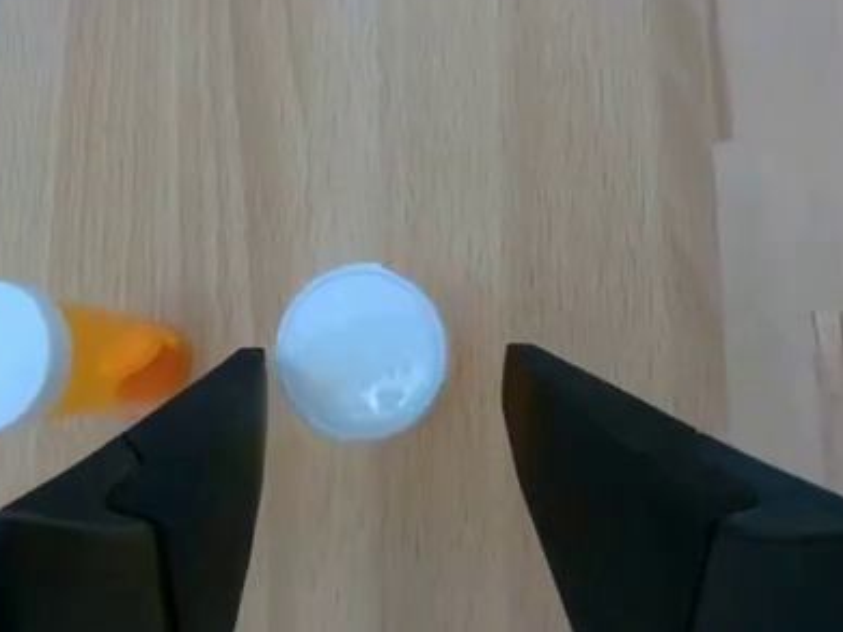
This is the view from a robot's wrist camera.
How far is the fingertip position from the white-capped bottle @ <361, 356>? 9 mm
